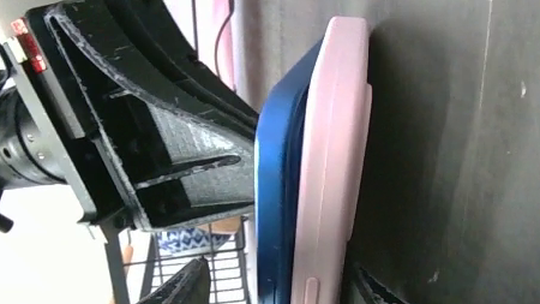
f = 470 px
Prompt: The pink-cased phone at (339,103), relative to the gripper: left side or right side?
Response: right

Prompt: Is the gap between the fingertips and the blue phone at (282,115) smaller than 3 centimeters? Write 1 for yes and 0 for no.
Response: 0

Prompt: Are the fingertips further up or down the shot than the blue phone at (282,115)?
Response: down

